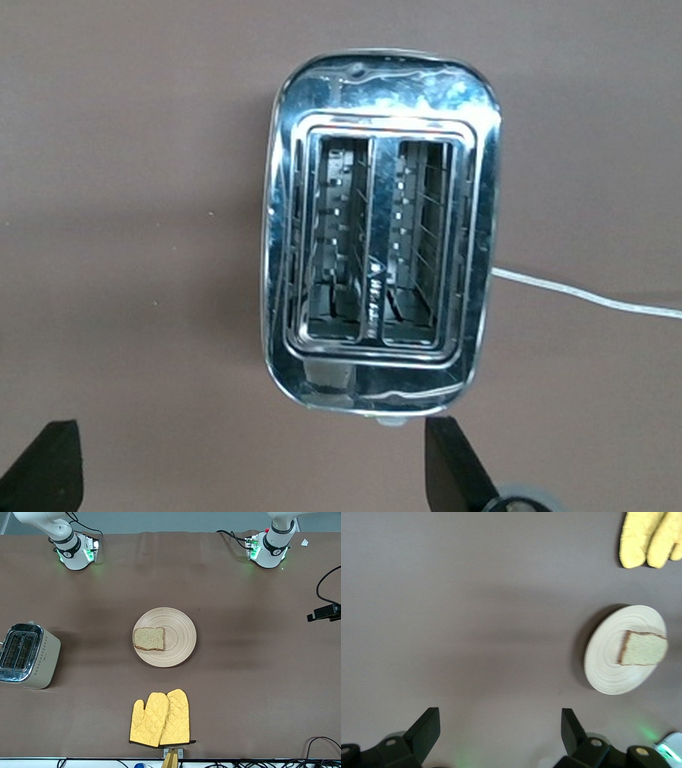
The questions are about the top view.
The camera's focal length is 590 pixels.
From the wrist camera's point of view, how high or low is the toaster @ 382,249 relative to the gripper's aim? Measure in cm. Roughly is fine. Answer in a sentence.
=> You need 1 cm up.
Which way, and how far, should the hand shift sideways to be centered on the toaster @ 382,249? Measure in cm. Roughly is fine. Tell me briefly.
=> Probably 7 cm to the right.
